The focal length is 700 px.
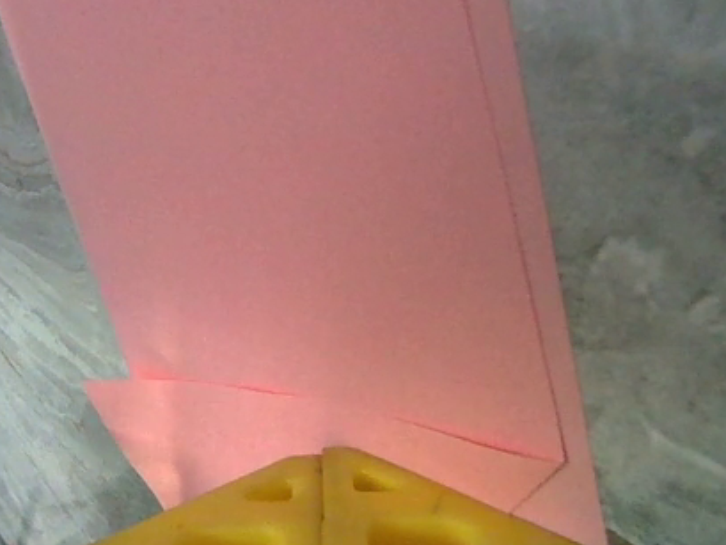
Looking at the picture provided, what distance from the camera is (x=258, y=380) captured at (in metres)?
0.104

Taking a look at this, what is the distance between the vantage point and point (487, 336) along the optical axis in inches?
2.64

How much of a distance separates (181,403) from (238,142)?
6.4cm

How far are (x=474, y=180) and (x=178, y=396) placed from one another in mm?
87

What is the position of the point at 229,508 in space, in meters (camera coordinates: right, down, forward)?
(-0.015, 0.025, 0.076)

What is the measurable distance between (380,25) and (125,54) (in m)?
0.051

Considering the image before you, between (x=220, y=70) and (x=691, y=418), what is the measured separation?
0.061 meters

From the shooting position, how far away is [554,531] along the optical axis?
71 millimetres

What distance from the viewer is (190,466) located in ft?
0.453

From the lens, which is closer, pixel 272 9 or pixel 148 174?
pixel 272 9

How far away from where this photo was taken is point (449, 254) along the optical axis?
0.066m

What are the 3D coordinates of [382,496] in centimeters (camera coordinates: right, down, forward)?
(0.2, 2.5, 7.9)

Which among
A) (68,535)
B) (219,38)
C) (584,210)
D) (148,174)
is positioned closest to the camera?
(584,210)

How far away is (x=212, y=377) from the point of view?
0.115 m

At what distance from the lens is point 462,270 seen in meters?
0.066

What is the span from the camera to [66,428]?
0.206 meters

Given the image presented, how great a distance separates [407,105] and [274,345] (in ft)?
0.148

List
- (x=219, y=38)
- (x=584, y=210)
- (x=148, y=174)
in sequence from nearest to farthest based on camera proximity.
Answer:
(x=584, y=210) → (x=219, y=38) → (x=148, y=174)

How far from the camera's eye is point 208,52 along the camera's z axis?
81 millimetres

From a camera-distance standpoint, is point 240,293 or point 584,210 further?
point 240,293

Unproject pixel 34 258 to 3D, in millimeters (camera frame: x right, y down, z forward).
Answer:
(-81, -3, 166)

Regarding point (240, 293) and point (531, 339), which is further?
point (240, 293)
